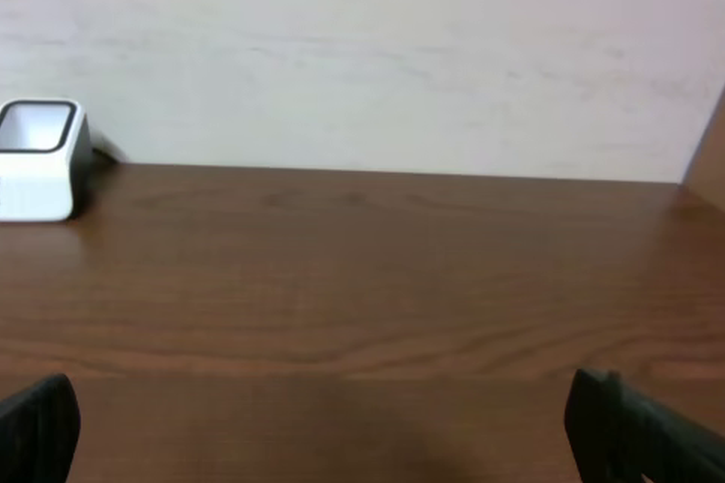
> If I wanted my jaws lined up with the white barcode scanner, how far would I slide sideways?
Left 26.2 centimeters.
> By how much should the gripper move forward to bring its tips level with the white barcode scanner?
Approximately 35.5 centimeters.
